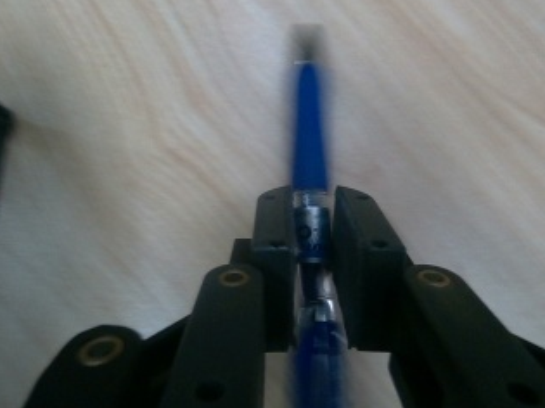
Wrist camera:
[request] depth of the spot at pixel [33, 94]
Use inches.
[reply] 5 inches
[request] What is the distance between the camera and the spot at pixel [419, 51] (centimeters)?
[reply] 13 centimeters
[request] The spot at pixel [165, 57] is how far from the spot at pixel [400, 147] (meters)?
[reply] 0.08 meters
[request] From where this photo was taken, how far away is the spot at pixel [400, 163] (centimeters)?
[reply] 12 centimeters
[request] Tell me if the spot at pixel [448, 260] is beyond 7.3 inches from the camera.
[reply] Nope
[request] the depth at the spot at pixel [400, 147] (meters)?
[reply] 0.12 meters
